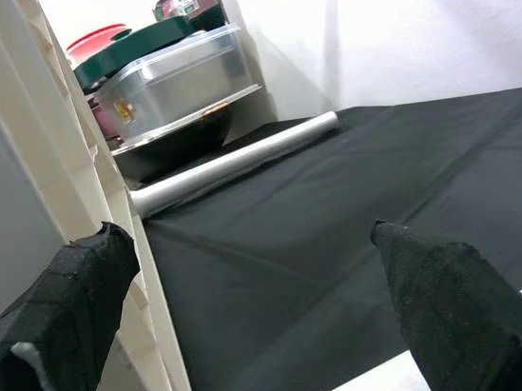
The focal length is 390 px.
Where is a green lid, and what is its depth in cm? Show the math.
Position in the image: (128, 47)
Endpoints: (125, 34), (138, 58)
Apparent size = √((138 − 125)² + (58 − 34)²) = 27 px
True size ≈ 5.2 cm
Distance from the camera = focal length × true size / apparent size = 390 × 5.2 / 27 = 75.1 cm
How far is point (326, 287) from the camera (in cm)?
26.5
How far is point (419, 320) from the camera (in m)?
0.08
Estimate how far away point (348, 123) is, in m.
0.65
